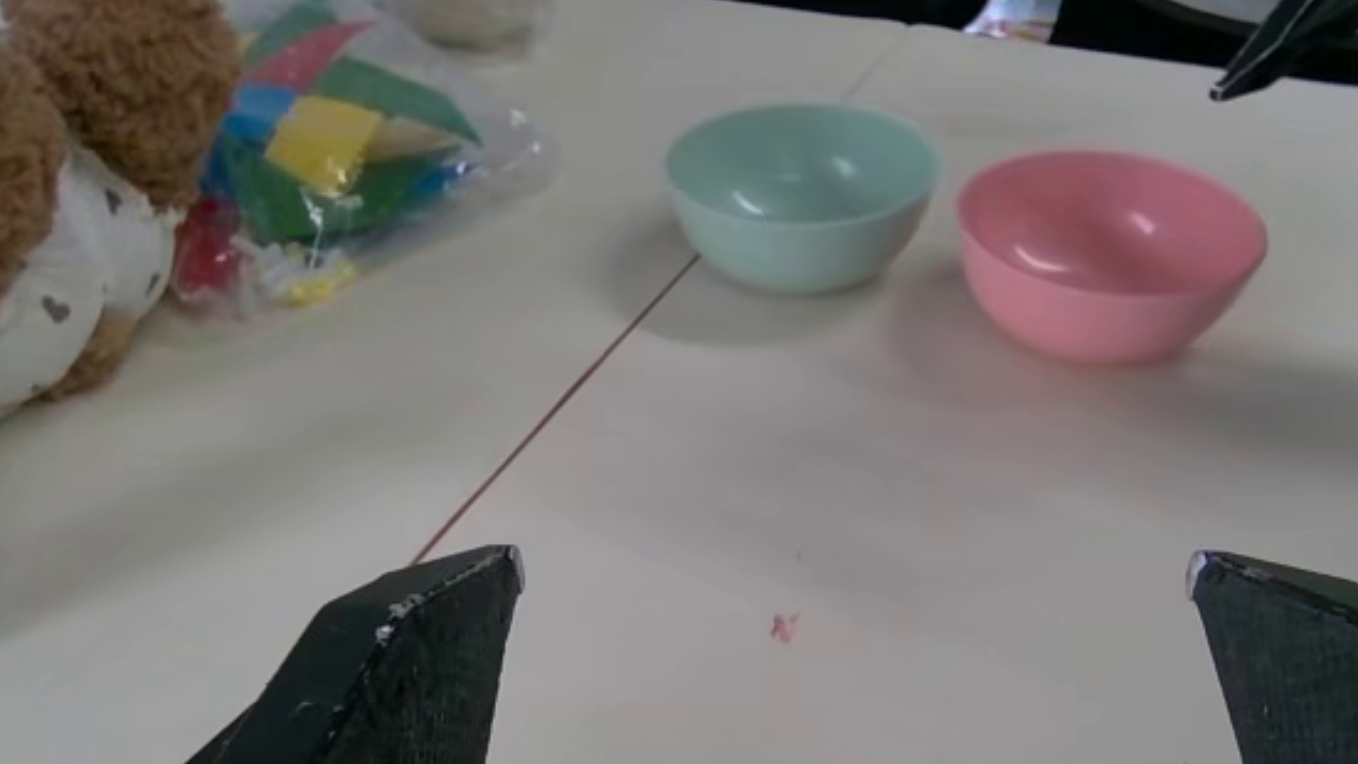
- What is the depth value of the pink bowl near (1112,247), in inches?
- around 17.2 inches
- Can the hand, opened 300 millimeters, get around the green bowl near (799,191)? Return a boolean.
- true
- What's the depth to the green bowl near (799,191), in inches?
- around 18.4 inches
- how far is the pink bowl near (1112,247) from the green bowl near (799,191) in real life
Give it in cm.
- around 14.8 centimeters
